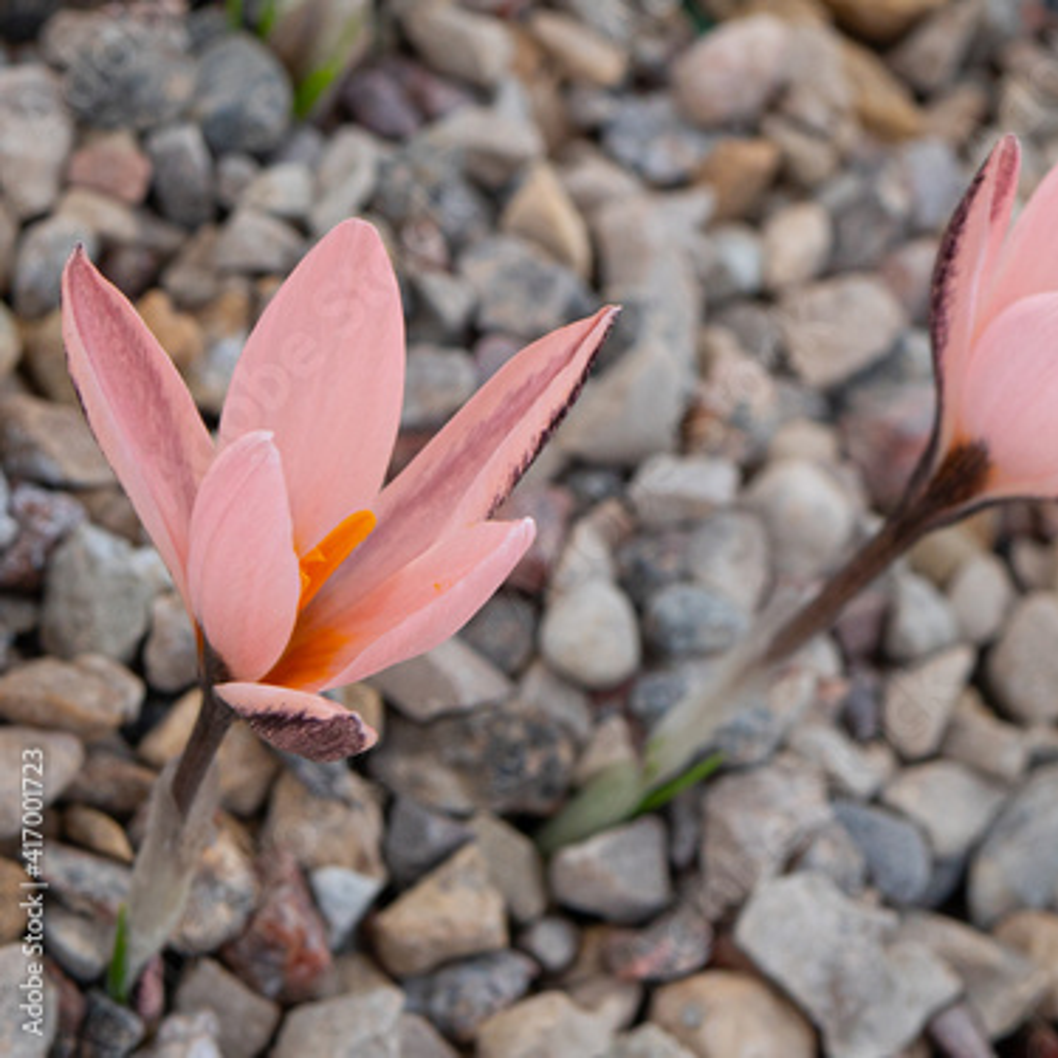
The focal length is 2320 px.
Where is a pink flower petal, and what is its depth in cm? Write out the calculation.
Position in the image: (136, 410)
Edge pixels: (74, 252), (187, 599)
Size in pixels = √((187 − 74)² + (599 − 252)²) = 365 px
Physical size ≈ 3.4 cm
Distance = focal length × physical size / size in pixels = 2320 × 3.4 / 365 = 21.6 cm
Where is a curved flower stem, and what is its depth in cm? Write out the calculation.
Position in the image: (173, 836)
Edge pixels: (122, 1000), (218, 658)
Size in pixels = √((218 − 122)² + (1000 − 658)²) = 355 px
Physical size ≈ 3.6 cm
Distance = focal length × physical size / size in pixels = 2320 × 3.6 / 355 = 23.5 cm
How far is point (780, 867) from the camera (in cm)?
29.8
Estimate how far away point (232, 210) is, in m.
0.327
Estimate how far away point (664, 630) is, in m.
0.312
